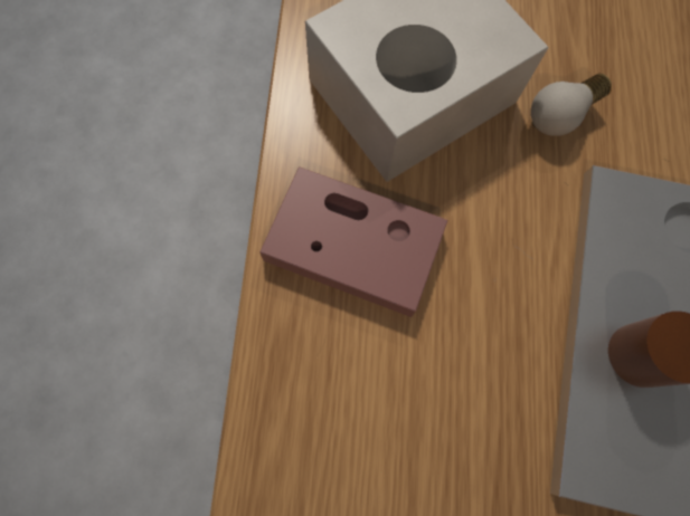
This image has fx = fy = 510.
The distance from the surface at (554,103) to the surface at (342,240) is 5.3 in.
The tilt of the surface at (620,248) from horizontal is 0 degrees.
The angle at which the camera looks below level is 73 degrees.
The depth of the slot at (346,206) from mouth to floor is 0.4 in.
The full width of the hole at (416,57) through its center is 1.6 in.
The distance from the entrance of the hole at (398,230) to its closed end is 0.2 in.
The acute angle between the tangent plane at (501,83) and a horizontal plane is 90 degrees.
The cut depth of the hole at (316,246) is 0.5 in.
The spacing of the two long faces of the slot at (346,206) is 0.4 in.
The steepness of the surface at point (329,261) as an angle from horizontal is 0 degrees.
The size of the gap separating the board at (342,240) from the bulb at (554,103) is 3.1 in.
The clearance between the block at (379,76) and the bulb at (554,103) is 0.3 in.
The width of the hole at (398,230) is 0.5 in.
